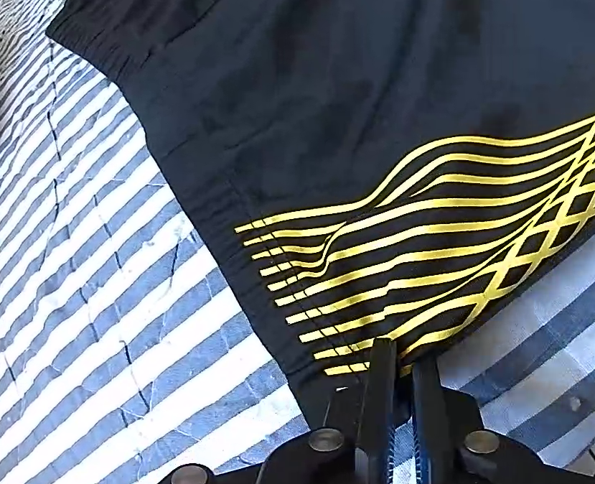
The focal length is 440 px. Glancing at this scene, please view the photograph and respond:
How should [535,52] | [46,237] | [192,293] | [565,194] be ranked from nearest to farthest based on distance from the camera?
[565,194] < [535,52] < [192,293] < [46,237]

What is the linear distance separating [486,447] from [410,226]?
2.78 inches

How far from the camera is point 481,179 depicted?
0.12 m

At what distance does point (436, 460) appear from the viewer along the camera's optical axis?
0.230ft

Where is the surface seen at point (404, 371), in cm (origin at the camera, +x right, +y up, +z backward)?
(2.7, -3.4, -11.2)

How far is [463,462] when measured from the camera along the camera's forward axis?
68 millimetres

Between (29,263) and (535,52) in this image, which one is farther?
(29,263)

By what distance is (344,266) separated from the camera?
132 mm

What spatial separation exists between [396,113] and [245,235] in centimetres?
6.5

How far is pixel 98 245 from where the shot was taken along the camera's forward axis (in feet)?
0.67

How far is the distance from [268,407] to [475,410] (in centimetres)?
7.6

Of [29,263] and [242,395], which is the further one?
[29,263]

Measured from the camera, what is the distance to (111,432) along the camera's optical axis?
0.554ft

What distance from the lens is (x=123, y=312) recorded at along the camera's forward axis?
183mm

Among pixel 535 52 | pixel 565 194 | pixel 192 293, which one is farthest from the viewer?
pixel 192 293

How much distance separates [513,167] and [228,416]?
12.5 centimetres

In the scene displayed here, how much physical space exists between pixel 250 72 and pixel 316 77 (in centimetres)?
3.1

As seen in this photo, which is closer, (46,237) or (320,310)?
(320,310)

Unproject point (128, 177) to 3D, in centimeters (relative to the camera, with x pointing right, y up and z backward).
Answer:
(-8.4, 3.1, -20.8)

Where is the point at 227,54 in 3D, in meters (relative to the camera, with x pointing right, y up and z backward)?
(-0.034, 0.082, -0.185)

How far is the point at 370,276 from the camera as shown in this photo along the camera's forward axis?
0.13 metres

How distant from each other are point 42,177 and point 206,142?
0.484 ft

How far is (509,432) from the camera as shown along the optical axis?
0.11 metres
